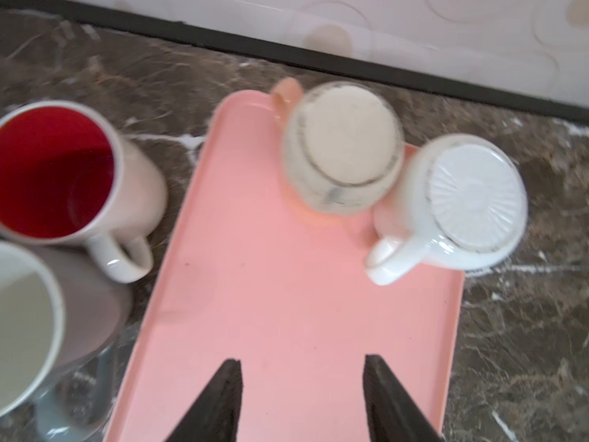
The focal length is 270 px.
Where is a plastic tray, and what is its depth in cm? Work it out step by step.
Position in the image: (273, 304)
Endpoints: (160, 269), (451, 367)
Size in pixels = √((451 - 160)² + (367 - 269)²) = 307 px
Real size ≈ 27.2 cm
Depth = focal length · real size / size in pixels = 270 · 27.2 / 307 = 23.9 cm
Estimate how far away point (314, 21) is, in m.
0.281
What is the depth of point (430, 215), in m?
0.179
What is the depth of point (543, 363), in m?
0.269
